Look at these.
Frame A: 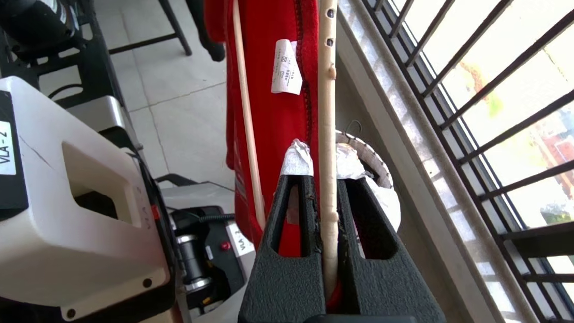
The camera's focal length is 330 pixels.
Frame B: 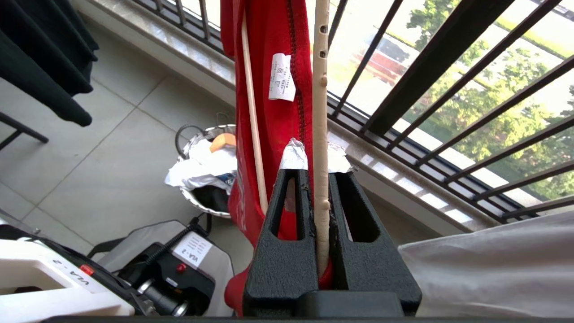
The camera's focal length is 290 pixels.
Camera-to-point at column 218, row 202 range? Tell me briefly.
Somewhere near 88.2cm.
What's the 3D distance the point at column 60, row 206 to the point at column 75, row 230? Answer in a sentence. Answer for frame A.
I get 2.4cm.
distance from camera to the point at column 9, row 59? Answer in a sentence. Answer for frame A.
It's roughly 54.8cm from the lens.
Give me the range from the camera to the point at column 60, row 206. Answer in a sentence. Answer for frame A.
I'd say 26.8cm.
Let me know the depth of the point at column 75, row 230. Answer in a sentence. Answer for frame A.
That's 27.8cm.
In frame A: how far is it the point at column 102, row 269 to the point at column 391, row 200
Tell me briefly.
76.8cm or so.
